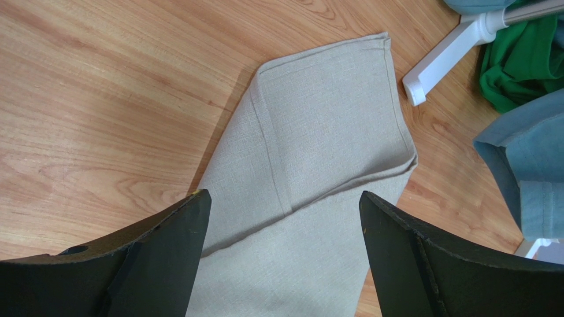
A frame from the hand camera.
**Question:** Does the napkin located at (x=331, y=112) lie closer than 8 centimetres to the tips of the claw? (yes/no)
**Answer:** No.

